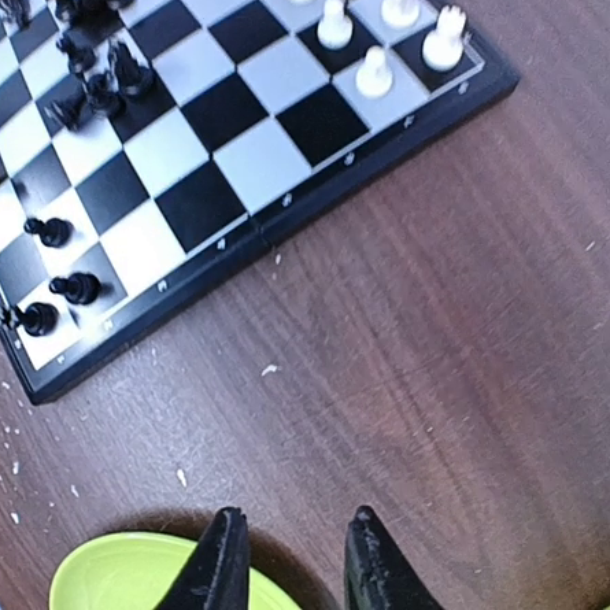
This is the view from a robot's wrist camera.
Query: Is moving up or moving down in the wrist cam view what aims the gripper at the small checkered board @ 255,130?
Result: Looks like up.
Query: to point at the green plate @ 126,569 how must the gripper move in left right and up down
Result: Move the gripper 8.4 centimeters to the left and 12.9 centimeters down.
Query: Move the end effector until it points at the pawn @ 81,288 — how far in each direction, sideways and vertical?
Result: Adjust 9.4 centimeters to the left and 0.5 centimeters up.
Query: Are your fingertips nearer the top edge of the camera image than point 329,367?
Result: No.
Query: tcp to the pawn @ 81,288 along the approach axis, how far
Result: Approx. 11.2 centimeters.
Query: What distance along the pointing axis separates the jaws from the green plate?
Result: Close to 5.7 centimeters.
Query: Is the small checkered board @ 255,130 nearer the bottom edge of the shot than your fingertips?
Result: No.
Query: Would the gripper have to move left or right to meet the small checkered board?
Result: From what I can see, left.
